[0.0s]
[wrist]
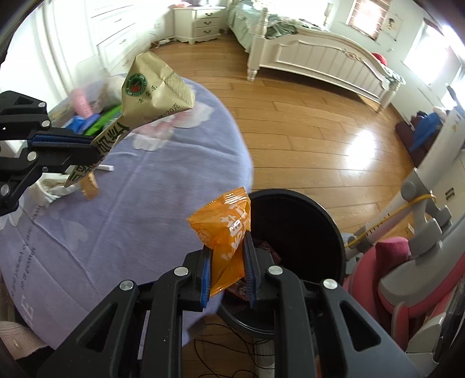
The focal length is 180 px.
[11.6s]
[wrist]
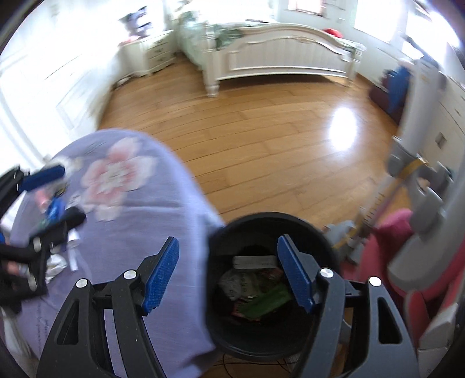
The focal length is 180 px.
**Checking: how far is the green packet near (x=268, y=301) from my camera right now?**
17.5 inches

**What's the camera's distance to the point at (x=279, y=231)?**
13.7 inches

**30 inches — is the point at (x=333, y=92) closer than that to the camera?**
no

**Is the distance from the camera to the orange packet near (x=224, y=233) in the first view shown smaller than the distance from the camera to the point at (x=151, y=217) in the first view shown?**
yes

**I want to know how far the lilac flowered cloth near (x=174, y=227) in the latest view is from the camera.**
7.9 inches

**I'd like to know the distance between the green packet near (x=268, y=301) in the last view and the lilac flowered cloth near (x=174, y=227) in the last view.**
16.0 inches

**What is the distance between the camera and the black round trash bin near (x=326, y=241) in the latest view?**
11.2 inches

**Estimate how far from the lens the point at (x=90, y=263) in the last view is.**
7.1 inches

